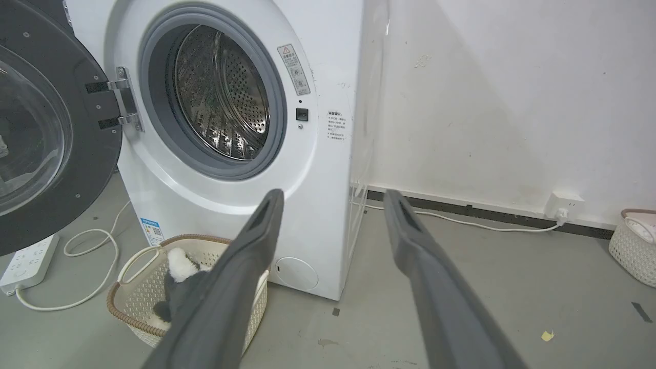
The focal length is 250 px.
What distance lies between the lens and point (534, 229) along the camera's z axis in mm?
899

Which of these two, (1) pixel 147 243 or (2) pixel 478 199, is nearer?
(1) pixel 147 243

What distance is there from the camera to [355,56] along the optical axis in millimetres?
358

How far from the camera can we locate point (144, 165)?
23.55 inches

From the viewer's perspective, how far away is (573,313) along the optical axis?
0.61 metres

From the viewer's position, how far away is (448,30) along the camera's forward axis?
73.6cm

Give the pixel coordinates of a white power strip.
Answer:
[28, 262]

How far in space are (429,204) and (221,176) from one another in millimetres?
784

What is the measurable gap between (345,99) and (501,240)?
0.82 metres

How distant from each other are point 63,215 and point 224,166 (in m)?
0.33

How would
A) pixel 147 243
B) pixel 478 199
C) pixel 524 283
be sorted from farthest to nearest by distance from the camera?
1. pixel 478 199
2. pixel 147 243
3. pixel 524 283

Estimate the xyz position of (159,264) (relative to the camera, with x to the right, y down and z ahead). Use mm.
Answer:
(-401, 201, 596)

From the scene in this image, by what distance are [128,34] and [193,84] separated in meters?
0.16

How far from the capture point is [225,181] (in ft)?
1.87

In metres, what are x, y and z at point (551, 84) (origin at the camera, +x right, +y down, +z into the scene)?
(0.675, -0.287, 0.720)

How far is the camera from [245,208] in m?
0.57

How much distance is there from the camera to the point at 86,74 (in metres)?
0.46

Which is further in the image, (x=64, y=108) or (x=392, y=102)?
(x=392, y=102)
